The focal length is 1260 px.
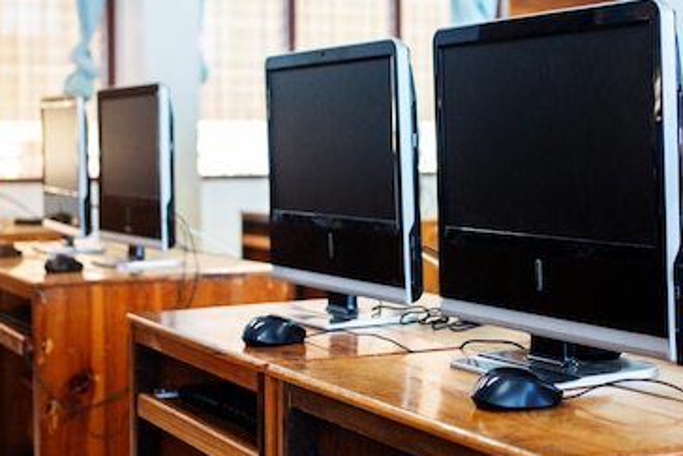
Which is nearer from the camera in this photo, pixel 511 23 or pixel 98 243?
pixel 511 23

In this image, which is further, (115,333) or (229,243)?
(229,243)

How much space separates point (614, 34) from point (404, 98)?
0.63 meters

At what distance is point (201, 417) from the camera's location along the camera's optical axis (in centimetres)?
228

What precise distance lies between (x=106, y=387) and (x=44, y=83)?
430 cm

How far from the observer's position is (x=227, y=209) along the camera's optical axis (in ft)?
23.7

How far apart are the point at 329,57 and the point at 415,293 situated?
0.50m

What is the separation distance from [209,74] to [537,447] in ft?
19.5

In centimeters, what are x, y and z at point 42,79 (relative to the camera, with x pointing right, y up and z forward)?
(-167, 83, 701)

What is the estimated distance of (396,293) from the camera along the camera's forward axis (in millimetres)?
2212

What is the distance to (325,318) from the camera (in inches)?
96.6

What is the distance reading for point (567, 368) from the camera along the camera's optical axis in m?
1.74

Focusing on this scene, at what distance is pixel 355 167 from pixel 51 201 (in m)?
2.21

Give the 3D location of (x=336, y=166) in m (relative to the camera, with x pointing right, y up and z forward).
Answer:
(-0.01, 0.12, 2.38)

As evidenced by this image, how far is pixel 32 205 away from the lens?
273 inches

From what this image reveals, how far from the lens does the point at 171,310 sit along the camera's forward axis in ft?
9.53

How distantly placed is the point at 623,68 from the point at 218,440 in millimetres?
966

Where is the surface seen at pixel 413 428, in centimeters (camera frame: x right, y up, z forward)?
(9, -24, 155)

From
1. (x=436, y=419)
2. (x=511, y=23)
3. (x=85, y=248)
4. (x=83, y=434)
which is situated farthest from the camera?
(x=85, y=248)

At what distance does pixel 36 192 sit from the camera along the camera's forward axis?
693 centimetres

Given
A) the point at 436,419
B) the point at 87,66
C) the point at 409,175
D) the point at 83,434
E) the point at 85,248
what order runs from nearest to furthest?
the point at 436,419 → the point at 409,175 → the point at 83,434 → the point at 85,248 → the point at 87,66

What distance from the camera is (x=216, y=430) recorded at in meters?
2.18

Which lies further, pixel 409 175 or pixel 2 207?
pixel 2 207
